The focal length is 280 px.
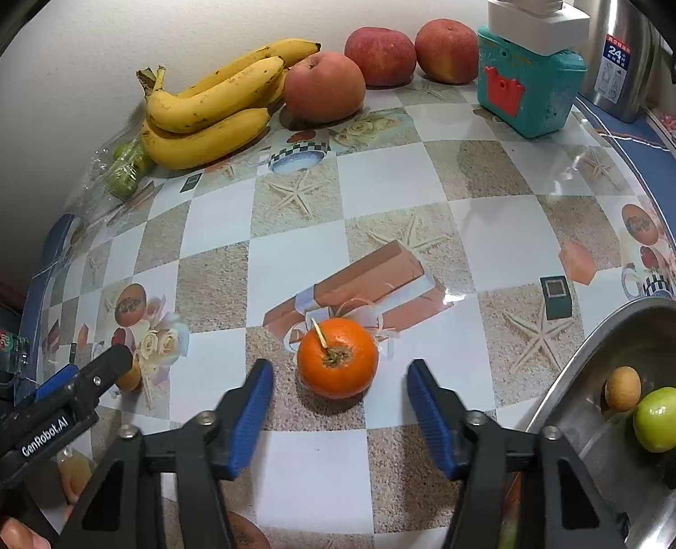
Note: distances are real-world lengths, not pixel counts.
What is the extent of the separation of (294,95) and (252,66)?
61mm

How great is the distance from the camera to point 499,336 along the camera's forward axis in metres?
0.12

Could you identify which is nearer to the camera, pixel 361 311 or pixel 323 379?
pixel 323 379

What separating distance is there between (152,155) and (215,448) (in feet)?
1.02

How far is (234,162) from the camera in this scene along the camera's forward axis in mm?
234

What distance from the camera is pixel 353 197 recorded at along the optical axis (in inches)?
7.12

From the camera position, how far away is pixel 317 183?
0.19m

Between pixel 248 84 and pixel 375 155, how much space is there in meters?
0.14

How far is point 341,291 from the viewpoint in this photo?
0.16m

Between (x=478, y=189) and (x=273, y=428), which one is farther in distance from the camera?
(x=478, y=189)

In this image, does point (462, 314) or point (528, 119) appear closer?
point (462, 314)

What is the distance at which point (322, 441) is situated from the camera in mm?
124

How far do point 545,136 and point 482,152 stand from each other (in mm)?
83

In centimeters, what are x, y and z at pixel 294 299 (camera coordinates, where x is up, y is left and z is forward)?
(-1.4, 2.5, 16.1)

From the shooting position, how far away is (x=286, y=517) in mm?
107

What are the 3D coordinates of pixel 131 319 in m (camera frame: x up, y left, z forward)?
(-0.036, 0.181, 0.190)

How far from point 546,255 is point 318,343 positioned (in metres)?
0.14

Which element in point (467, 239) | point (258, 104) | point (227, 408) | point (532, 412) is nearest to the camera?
point (227, 408)

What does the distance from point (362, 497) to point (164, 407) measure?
144mm

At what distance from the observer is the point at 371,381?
120 millimetres

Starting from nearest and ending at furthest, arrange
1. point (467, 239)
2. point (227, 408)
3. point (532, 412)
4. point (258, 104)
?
1. point (227, 408)
2. point (532, 412)
3. point (467, 239)
4. point (258, 104)

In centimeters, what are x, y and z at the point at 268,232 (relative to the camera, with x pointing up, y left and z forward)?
(2.9, 4.8, 18.6)

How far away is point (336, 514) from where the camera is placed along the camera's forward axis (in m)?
0.10
